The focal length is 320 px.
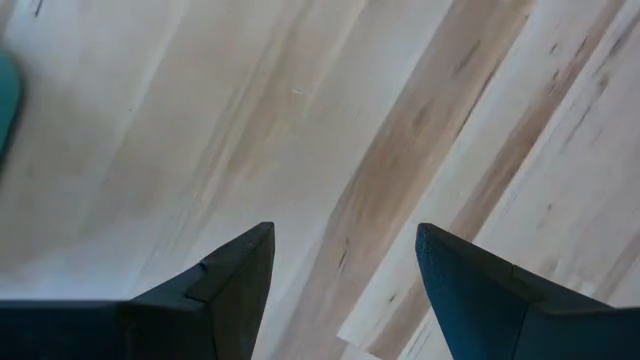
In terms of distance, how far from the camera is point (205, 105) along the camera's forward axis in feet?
0.635

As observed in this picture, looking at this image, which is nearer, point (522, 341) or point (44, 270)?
point (522, 341)

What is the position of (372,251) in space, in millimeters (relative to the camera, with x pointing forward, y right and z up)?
(205, 32, -43)

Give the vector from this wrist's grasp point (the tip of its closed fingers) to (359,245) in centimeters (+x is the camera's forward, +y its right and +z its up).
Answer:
(9.5, 1.3, -2.0)

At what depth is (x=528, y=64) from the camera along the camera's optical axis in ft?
0.627

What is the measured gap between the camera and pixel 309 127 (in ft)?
0.641

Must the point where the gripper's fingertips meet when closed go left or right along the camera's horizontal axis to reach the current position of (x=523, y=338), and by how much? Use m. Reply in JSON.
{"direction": "right", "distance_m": 0.028}

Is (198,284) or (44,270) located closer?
(198,284)

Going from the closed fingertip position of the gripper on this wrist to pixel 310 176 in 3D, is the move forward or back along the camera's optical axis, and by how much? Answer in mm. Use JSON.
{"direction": "forward", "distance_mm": 89}

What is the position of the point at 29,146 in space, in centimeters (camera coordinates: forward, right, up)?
(19.7, -18.0, 2.3)

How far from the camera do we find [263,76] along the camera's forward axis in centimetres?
19.2

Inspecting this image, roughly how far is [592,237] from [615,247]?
0.017 m

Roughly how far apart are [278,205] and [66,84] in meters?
0.146

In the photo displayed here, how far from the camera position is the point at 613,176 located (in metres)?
0.199

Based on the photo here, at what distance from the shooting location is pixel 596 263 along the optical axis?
8.12 inches

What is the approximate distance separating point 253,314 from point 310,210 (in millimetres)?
121

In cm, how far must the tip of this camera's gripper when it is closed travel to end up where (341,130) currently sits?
10.0

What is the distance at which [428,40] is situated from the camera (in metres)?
0.189

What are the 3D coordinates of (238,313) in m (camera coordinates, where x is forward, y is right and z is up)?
(0.070, -0.018, -0.028)

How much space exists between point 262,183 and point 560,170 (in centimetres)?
18.5

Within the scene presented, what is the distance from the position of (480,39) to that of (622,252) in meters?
0.164

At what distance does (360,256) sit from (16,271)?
0.723 feet

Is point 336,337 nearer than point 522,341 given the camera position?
No

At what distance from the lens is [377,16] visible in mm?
188

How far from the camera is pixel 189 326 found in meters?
0.049
